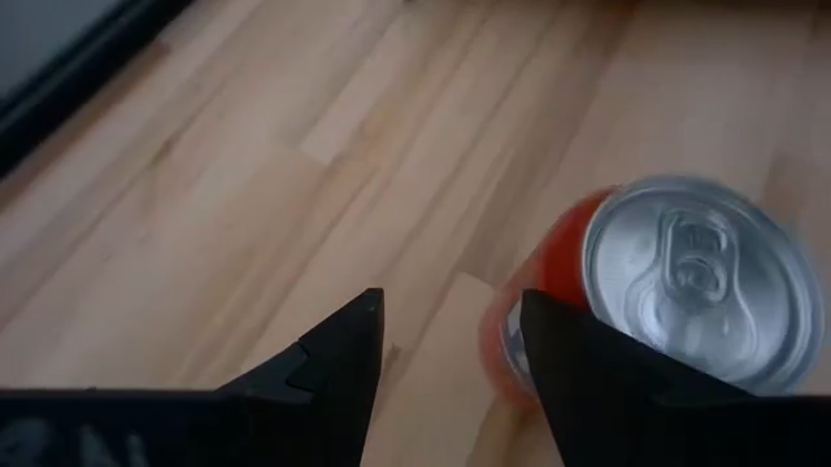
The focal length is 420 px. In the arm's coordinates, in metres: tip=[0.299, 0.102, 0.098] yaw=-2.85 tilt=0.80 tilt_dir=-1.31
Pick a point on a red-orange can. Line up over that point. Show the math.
Red-orange can: at (549, 273)
Spot straight below the gripper: (434, 371)
Gap right in the image ~ 0.022 m
Gap up in the image ~ 0.006 m
Image right, in the arm's axes = (cos(yaw), sin(yaw)) = (cos(-2.85), sin(-2.85)) = (-0.958, -0.287)
Image up, in the arm's axes = (-sin(yaw), cos(yaw)) = (0.287, -0.958)
Move = gap right * image right + gap up * image up = 0.022 * (-0.958, -0.287) + 0.006 * (0.287, -0.958) = (-0.019, -0.012) m
Goal = tip + move = (0.299, 0.102) + (-0.019, -0.012) = (0.280, 0.090) m
Length of the move = sqrt((-0.019)**2 + (-0.012)**2) = 0.022 m
Already lined up (within 0.02 m)? 0.022 >= 0.02, so no
